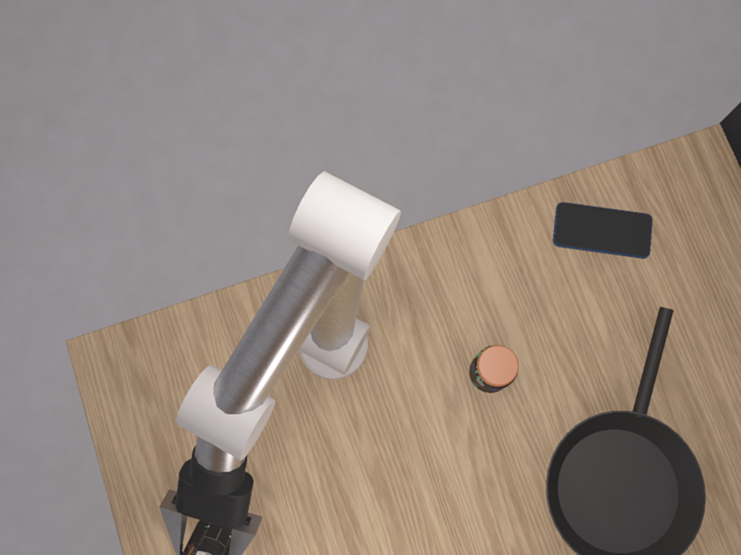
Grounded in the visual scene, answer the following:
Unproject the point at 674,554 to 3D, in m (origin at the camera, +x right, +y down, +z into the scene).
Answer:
(0.451, 0.411, 1.282)

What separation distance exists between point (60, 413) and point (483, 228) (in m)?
1.274

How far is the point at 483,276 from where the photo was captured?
1.415m

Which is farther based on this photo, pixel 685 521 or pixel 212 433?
pixel 685 521

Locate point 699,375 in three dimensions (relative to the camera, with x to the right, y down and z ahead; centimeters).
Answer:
(52.5, 15.6, 138.1)

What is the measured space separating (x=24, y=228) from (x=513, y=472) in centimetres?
151.4

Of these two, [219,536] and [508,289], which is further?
[508,289]

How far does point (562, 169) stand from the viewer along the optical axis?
2.303m

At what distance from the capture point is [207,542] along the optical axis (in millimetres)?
1193

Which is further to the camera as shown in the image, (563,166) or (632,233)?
(563,166)

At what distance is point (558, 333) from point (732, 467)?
1.100 ft

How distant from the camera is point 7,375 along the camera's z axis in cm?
217.8

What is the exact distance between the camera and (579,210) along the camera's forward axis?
1432 millimetres

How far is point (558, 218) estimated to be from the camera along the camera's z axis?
1428 millimetres

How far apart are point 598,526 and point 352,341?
0.482m

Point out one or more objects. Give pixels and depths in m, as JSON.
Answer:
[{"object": "jar", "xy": [494, 368], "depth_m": 1.284}]

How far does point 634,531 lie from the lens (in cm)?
132.4

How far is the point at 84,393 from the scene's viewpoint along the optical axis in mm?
1371
